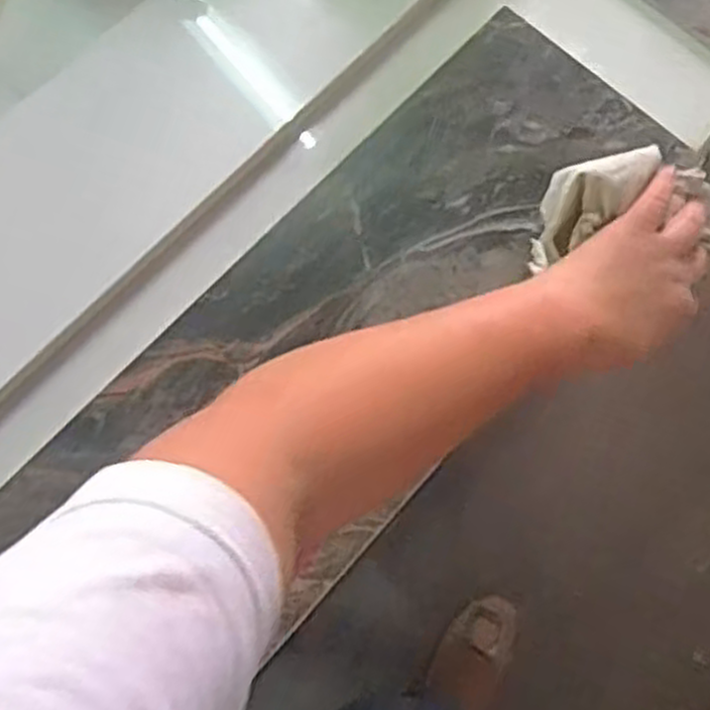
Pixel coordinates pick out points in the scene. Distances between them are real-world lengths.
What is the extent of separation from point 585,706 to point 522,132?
982 mm

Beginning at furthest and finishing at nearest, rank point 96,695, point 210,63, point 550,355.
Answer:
point 210,63 → point 550,355 → point 96,695

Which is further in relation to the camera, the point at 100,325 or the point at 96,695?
the point at 100,325

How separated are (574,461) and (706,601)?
0.28 metres

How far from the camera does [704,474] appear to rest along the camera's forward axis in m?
1.27

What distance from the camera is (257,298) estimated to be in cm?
56.1

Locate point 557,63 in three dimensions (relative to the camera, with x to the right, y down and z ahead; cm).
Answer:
(14.9, -21.3, 53.7)

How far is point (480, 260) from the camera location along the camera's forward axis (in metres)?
0.54

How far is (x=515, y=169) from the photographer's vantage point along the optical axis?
1.772 ft

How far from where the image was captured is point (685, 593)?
124.5 centimetres

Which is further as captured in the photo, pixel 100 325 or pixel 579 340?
pixel 100 325

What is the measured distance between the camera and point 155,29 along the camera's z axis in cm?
62.3

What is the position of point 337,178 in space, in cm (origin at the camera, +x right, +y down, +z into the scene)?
(-1.0, -12.7, 56.1)

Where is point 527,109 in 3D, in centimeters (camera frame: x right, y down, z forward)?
(12.5, -17.8, 54.1)

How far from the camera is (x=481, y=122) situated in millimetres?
547

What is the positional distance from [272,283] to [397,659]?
2.910 ft

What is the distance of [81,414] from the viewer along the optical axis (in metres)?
0.57

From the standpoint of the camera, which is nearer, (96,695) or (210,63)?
(96,695)

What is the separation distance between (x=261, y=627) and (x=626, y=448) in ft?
3.65

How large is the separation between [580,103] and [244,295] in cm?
27.2

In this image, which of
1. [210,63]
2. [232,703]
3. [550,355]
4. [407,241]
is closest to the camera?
[232,703]

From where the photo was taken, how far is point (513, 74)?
0.55 m
